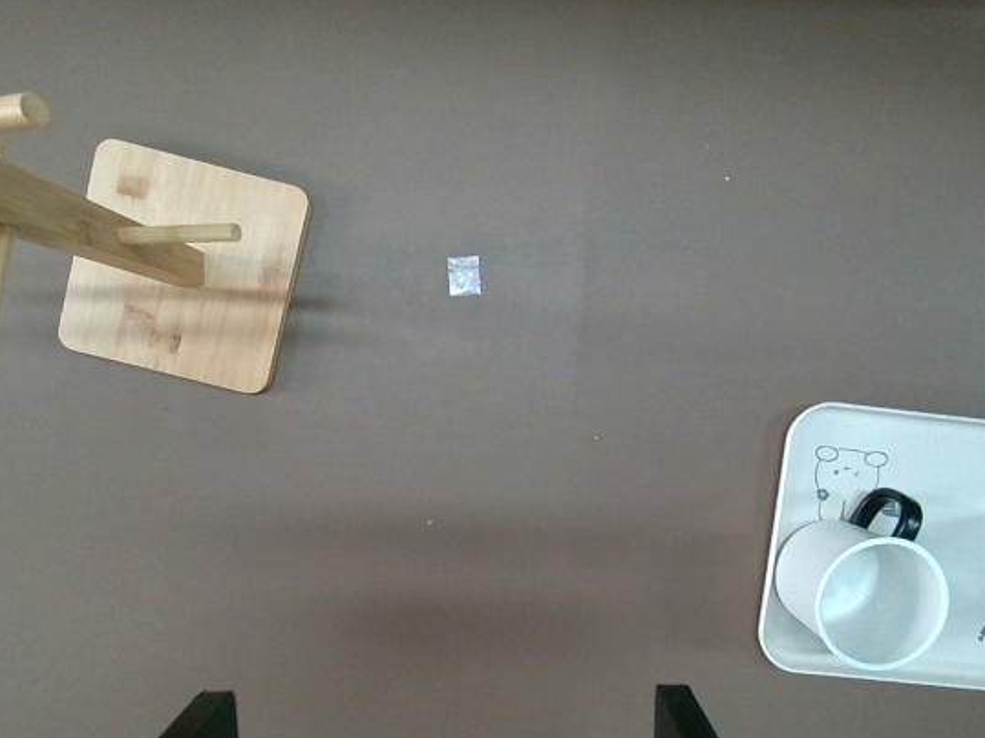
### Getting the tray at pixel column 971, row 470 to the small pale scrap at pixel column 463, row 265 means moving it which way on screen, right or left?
left

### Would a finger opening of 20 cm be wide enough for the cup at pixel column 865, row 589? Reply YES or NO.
YES

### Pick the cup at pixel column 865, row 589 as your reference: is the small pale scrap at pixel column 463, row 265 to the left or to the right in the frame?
left

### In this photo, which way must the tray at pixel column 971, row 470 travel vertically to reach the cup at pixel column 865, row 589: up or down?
down

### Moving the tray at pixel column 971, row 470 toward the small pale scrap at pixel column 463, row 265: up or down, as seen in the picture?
up

